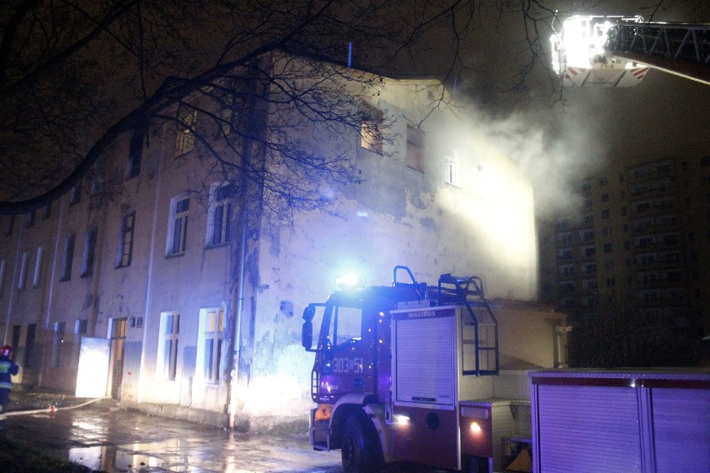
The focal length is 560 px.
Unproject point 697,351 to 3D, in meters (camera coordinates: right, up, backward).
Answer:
(29.89, -10.08, -48.84)

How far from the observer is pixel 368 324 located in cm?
851

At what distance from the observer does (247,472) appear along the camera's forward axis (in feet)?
27.8

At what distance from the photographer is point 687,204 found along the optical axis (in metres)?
72.4

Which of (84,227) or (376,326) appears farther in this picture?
(84,227)

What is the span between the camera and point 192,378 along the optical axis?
14680mm

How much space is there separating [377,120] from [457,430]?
392 inches

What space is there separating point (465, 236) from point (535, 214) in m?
5.69

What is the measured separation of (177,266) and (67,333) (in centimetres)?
889

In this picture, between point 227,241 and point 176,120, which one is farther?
point 227,241

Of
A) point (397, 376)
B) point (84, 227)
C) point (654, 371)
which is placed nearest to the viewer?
point (654, 371)

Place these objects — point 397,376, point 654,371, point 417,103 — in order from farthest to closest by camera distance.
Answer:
point 417,103 > point 397,376 > point 654,371

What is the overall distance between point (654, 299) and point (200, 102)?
71327mm

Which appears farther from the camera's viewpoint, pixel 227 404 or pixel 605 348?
pixel 605 348

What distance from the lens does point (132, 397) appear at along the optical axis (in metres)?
17.0

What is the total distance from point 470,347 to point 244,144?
363 inches

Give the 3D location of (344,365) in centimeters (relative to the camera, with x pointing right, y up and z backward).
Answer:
(-16, -202, -878)

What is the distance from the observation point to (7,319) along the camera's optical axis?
2817cm

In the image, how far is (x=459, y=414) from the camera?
676cm

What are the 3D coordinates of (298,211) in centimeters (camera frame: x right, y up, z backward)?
(-143, 62, -1421)

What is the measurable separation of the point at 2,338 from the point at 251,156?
22255mm

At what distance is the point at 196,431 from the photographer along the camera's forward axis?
1289 cm

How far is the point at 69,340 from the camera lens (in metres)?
21.9
